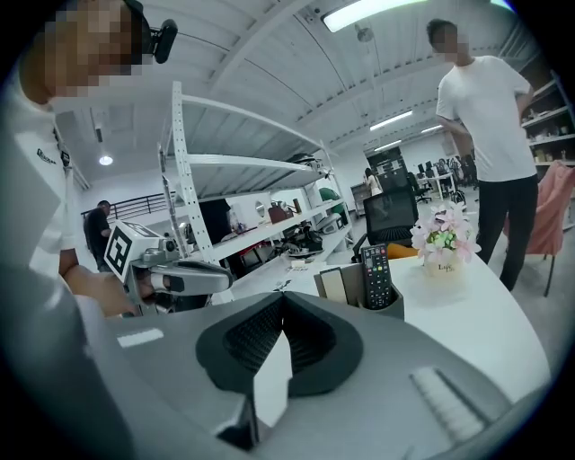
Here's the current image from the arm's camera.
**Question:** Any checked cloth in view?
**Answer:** nope

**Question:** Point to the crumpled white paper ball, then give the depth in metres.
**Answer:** not in frame

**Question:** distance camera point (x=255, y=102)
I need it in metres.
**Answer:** 1.71 metres

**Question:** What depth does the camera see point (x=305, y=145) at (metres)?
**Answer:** 1.66 metres

